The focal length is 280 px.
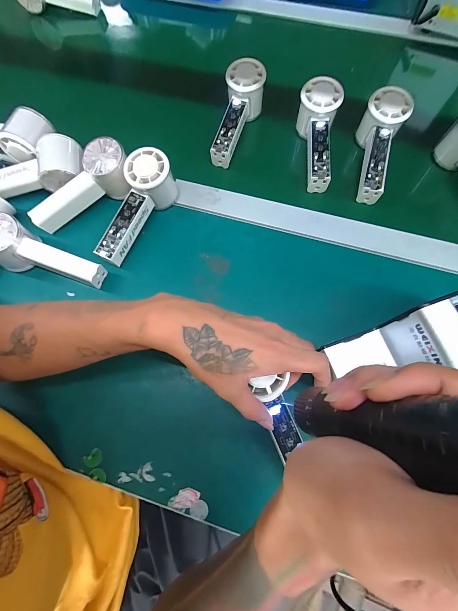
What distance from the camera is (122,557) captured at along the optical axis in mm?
359

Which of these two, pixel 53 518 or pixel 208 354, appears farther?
pixel 53 518

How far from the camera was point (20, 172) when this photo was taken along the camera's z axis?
392mm

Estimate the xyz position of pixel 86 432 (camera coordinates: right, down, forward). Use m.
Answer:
(-0.159, 0.142, 0.316)

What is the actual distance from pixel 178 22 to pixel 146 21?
7.9cm

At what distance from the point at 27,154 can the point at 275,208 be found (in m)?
0.36

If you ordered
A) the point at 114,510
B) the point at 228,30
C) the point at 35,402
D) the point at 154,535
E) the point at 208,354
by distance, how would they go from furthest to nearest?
1. the point at 228,30
2. the point at 154,535
3. the point at 114,510
4. the point at 35,402
5. the point at 208,354

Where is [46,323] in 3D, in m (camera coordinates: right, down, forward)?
(-0.165, 0.016, 0.256)

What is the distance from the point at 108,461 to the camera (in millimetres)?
306

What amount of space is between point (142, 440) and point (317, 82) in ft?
1.69

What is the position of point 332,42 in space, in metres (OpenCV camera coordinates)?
(0.205, -0.519, 0.560)

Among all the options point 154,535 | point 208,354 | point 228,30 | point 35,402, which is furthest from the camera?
point 228,30

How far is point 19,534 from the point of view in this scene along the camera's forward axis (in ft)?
0.73

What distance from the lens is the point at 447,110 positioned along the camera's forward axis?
57.7cm

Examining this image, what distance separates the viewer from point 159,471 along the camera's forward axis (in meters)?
0.30

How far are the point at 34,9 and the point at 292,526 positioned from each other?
898 millimetres

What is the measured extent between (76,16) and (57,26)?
4.5 cm

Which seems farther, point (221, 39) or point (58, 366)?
point (221, 39)

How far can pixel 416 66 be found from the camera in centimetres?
53.9

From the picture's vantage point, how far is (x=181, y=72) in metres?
0.51

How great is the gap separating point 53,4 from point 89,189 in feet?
1.66

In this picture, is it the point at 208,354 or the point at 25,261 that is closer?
the point at 208,354

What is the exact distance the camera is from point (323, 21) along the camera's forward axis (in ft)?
1.74
